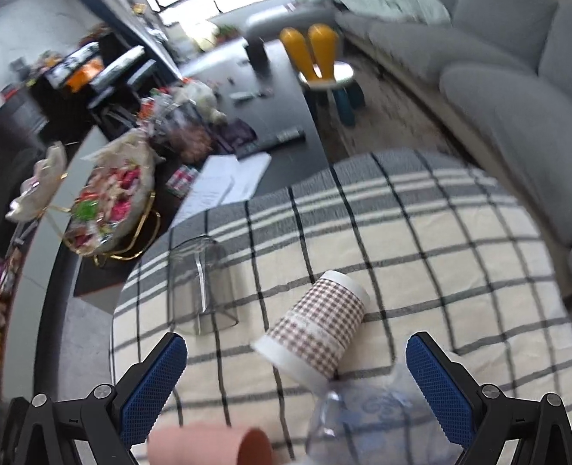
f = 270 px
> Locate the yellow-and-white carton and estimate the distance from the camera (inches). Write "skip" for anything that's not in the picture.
skip
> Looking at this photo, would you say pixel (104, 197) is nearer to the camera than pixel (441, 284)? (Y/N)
N
